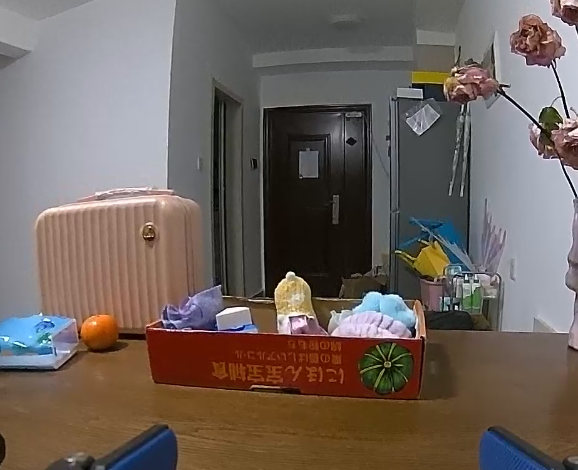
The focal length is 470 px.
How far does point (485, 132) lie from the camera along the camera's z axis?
2.545 metres

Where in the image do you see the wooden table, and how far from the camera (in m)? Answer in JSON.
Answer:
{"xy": [329, 432], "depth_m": 0.408}

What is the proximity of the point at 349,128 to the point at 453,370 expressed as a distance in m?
4.690

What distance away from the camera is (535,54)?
1.782ft

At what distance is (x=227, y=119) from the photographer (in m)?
4.444

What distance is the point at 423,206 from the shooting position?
320.6cm

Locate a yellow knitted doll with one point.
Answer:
[295, 301]

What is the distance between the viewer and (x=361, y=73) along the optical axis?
490.7 centimetres

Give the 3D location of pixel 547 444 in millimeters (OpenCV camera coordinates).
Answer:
(236, 184, 347)

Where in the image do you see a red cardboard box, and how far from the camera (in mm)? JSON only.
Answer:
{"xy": [285, 366], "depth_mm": 507}

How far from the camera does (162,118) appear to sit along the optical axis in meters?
3.060

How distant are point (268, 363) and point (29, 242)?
3.474 metres

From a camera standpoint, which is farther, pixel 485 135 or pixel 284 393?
pixel 485 135

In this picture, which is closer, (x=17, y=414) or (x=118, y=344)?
(x=17, y=414)

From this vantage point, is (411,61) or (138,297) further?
(411,61)

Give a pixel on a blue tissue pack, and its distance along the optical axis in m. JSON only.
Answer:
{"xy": [29, 341], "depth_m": 0.593}

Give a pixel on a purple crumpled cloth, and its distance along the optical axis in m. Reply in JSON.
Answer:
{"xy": [191, 313], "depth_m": 0.592}

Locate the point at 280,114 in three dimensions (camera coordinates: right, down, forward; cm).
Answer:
(-10.7, -136.7, 519.0)

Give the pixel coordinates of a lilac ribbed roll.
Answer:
(370, 327)

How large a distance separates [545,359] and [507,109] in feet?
5.833

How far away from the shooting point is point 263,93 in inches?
203.51

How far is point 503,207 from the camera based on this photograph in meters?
2.146

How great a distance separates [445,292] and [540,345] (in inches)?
69.79
